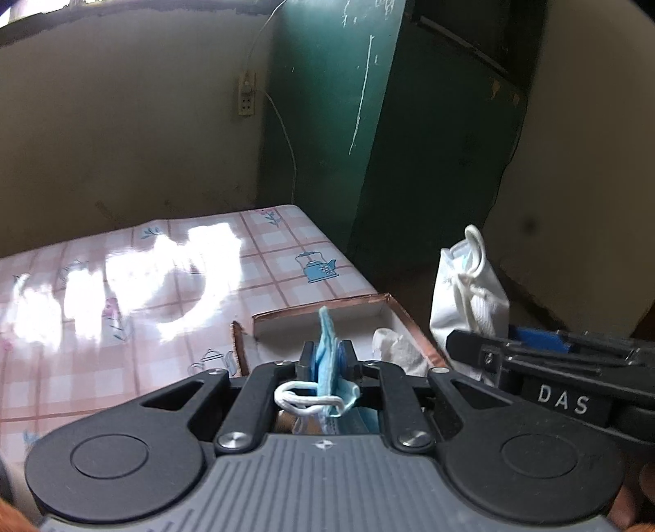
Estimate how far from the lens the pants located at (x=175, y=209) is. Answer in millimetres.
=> The camera can't see the pants from here.
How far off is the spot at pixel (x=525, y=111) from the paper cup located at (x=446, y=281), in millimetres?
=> I don't see a paper cup.
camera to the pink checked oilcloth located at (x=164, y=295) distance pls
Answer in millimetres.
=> about 343 millimetres
